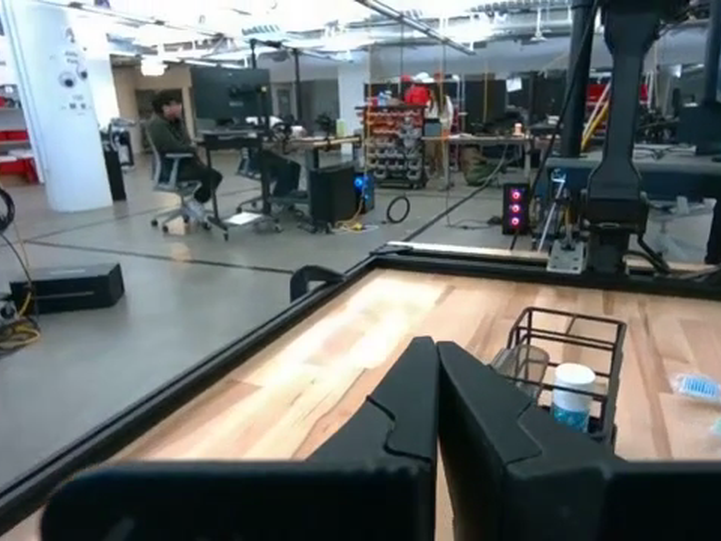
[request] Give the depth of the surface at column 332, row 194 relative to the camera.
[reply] Approx. 3.74 m.
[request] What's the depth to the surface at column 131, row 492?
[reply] Approx. 0.04 m.
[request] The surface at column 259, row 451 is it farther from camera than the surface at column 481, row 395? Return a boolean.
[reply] True
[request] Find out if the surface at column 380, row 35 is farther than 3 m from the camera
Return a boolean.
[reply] True
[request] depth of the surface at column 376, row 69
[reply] Approx. 4.81 m.
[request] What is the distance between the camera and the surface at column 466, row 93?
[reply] Approx. 4.57 m.
